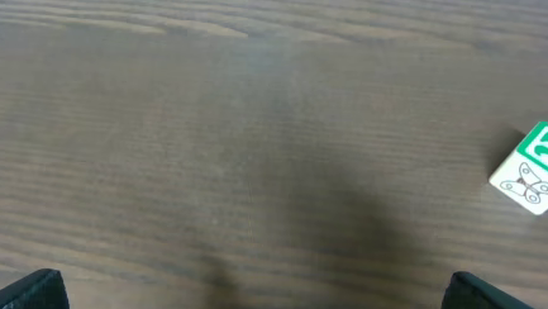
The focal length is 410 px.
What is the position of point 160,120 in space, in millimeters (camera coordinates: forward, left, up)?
(252, 71, 21)

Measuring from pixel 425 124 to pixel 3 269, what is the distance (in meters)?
0.25

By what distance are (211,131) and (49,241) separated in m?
0.11

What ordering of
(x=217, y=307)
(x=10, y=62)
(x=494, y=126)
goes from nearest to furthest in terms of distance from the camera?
(x=217, y=307)
(x=494, y=126)
(x=10, y=62)

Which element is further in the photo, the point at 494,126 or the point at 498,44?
the point at 498,44

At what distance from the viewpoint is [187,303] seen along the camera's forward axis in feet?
0.63

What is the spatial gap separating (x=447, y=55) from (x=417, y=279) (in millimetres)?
164

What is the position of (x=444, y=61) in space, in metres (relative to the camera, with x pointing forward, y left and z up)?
(0.286, -0.116, 0.064)

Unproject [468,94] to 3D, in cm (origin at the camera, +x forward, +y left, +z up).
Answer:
(26.9, -12.5, 3.9)

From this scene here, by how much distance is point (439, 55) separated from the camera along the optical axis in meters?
0.29

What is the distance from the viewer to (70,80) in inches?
10.60

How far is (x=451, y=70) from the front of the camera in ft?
0.92

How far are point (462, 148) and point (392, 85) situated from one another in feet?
0.20

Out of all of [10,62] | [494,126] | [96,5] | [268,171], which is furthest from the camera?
[96,5]

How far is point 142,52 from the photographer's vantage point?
286 mm

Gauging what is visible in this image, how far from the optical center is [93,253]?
20.3cm

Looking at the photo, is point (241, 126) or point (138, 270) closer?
point (138, 270)

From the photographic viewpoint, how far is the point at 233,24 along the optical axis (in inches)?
11.95

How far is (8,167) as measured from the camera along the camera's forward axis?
0.23 m

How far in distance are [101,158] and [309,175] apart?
0.12 metres

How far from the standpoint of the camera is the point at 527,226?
219 mm

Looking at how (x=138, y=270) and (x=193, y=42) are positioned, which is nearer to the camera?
(x=138, y=270)

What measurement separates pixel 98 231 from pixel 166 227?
0.04 m
